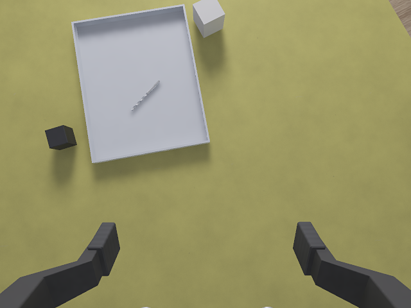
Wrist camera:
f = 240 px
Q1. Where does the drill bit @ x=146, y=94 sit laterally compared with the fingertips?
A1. left: 8.6cm

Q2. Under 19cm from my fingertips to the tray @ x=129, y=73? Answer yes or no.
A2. no

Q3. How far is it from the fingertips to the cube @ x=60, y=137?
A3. 29.1cm

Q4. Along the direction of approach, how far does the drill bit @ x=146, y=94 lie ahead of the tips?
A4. 26.6cm

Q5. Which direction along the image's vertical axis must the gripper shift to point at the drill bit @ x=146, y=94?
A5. up

